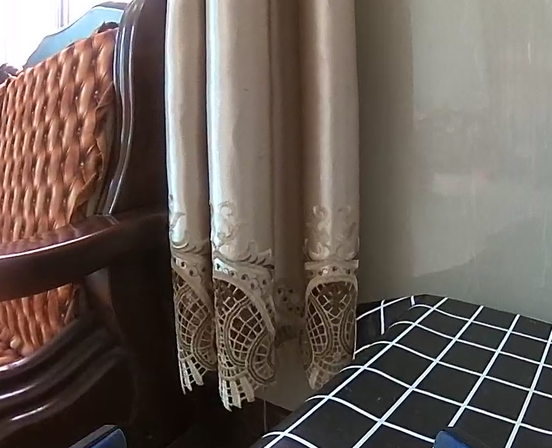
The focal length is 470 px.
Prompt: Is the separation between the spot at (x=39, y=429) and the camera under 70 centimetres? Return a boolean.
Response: True

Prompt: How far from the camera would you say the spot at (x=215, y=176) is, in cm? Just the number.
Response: 47

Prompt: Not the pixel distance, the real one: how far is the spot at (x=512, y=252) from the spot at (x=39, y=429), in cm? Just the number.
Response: 58

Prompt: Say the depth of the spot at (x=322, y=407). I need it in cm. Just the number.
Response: 27

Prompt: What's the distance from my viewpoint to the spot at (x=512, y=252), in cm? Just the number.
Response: 46

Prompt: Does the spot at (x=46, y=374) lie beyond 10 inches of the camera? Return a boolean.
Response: True

